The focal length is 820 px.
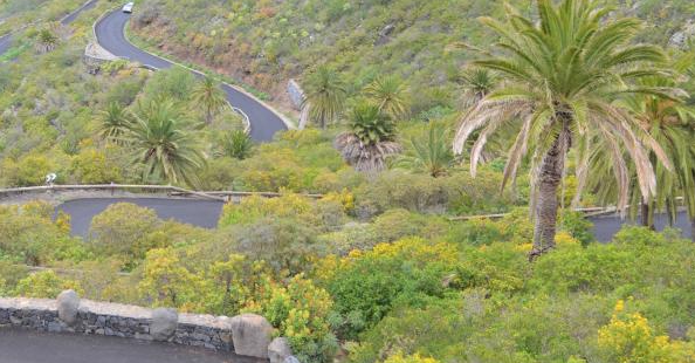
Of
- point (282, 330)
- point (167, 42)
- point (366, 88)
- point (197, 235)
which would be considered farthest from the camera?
point (167, 42)

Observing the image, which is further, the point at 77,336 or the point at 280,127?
the point at 280,127

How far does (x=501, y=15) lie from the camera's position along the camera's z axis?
172ft

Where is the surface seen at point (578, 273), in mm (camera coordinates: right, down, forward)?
(4131, 1647, 15123)

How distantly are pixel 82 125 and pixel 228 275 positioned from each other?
35893 millimetres

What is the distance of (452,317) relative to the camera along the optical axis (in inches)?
516

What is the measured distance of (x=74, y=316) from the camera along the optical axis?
14.3 meters

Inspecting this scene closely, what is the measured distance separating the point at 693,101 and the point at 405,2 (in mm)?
39759

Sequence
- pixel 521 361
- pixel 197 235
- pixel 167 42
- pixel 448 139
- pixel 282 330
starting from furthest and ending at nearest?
pixel 167 42 → pixel 448 139 → pixel 197 235 → pixel 282 330 → pixel 521 361

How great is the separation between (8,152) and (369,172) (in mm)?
26905

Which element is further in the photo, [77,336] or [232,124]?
[232,124]

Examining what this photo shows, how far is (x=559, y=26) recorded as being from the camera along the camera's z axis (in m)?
15.5

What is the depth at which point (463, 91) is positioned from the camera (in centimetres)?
4072

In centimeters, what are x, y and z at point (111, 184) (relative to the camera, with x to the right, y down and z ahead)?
(-903, 12, 3060)

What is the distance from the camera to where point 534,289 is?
15.1 meters

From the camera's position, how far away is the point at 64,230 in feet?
77.3

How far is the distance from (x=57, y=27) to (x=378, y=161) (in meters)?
50.0

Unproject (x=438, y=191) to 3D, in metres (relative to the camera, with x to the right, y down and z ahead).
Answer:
(2.87, 0.31, 26.39)

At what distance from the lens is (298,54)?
5787 centimetres

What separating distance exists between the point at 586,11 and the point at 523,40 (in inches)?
48.2

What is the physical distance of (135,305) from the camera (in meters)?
15.0

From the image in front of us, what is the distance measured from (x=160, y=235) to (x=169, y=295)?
6022mm

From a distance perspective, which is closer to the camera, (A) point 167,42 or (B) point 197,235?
(B) point 197,235
